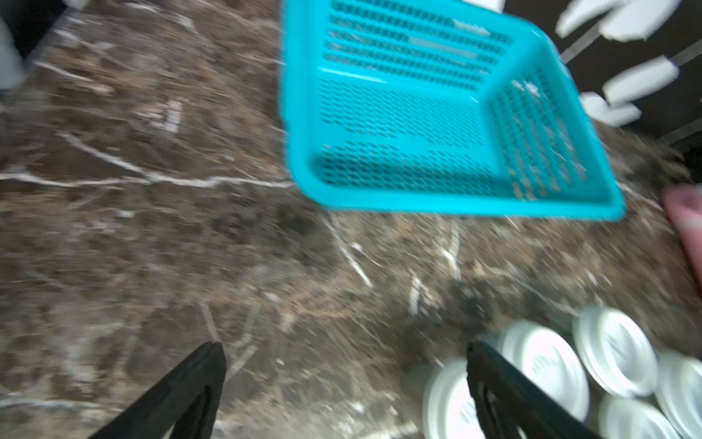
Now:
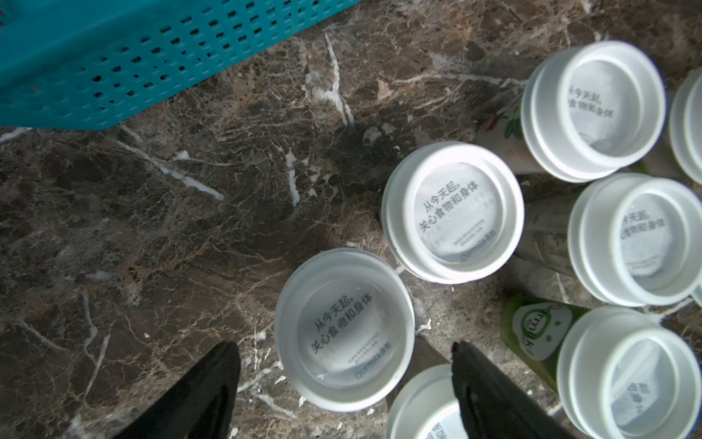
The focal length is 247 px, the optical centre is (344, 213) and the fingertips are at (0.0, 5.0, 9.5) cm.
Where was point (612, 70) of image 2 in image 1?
[625, 332]
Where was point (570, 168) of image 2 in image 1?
[605, 380]
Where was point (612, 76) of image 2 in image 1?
[625, 335]
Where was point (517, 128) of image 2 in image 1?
[570, 337]
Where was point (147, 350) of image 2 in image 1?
[274, 375]
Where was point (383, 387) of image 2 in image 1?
out of view
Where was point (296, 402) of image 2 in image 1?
out of view
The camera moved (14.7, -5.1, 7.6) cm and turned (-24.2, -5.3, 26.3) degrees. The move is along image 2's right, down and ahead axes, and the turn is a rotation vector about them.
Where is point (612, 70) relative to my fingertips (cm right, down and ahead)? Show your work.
Match in image 1: (625, 332)
Lens distortion: small
With the camera's turn undone = (625, 332) rotated by (24.2, 5.3, -26.3) degrees = (686, 76)
Shift in x = 686 − 612 = 74 px
Pixels from centre = 686 − 344 = 342 px
Depth = (focal length × move right − pixels from centre × move ahead) / shift = (247 × 14.7 − 342 × 7.6) / 74 = (3630.9 − 2599.2) / 74 = 1031.7 / 74 = 13.9 cm
Right of the camera ≈ 15.2 cm
Down from the camera ≈ -7.5 cm
Offset = (right, down, depth) − fingertips = (15.2, -7.5, 13.9) − (0.0, 5.0, 9.5) = (15.2, -12.5, 4.4) cm
Is that point where the fingertips would close? no
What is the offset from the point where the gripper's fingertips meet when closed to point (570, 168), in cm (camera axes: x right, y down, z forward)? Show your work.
Match in image 1: (605, 380)
Lens distortion: small
With the camera's turn undone = (605, 380) rotated by (24.2, 5.3, -26.3) degrees = (659, 137)
Shift in x = 659 − 570 = 89 px
Pixels from centre = 659 − 344 = 315 px
Depth = (focal length × move right − pixels from centre × move ahead) / shift = (247 × 14.7 − 315 × 7.6) / 89 = (3630.9 − 2394) / 89 = 1236.9 / 89 = 13.9 cm
Right of the camera ≈ 12.8 cm
Down from the camera ≈ -2.3 cm
Offset = (right, down, depth) − fingertips = (12.8, -2.3, 13.9) − (0.0, 5.0, 9.5) = (12.8, -7.3, 4.4) cm
Is that point where the fingertips would close? no
